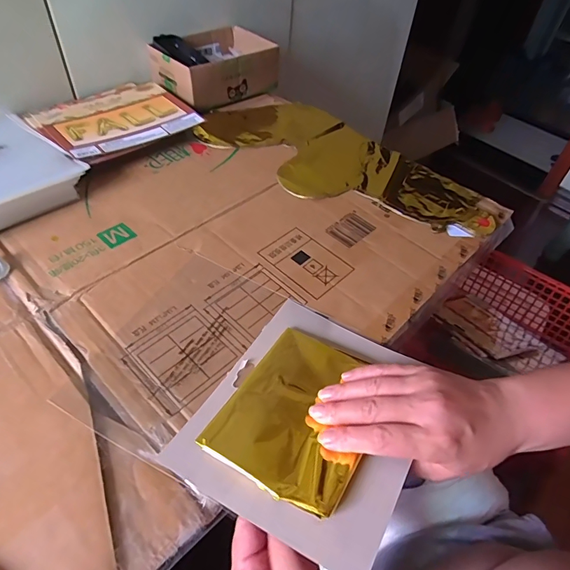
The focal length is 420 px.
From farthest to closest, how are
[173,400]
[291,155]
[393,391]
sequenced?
1. [291,155]
2. [173,400]
3. [393,391]

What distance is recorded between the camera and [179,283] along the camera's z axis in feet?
1.41

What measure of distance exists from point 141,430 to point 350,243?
303 mm

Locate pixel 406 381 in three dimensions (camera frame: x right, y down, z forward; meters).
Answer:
(0.091, 0.072, 0.312)

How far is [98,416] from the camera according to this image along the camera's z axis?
337 millimetres

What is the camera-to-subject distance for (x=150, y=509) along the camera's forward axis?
0.970 feet

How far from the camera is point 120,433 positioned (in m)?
0.33

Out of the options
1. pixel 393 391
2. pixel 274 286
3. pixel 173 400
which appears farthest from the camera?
pixel 274 286

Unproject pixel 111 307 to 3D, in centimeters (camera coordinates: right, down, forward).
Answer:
(-16.7, 2.2, 40.2)

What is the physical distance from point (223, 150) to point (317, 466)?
0.46 m

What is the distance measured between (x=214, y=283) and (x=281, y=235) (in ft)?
0.35

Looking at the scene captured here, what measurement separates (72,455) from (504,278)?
95.1 cm

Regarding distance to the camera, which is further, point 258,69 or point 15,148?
point 258,69

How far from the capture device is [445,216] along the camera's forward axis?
54.4 cm

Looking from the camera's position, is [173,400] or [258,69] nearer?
[173,400]

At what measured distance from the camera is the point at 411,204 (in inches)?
21.62

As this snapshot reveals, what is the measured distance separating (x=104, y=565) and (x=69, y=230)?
13.44 inches

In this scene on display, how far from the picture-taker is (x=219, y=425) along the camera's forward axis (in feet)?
1.05

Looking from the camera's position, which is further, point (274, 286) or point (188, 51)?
point (188, 51)

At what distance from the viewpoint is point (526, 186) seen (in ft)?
7.69

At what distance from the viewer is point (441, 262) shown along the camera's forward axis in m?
0.49

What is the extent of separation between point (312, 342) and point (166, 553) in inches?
7.77

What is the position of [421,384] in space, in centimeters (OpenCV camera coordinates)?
(10.1, 7.3, 30.6)
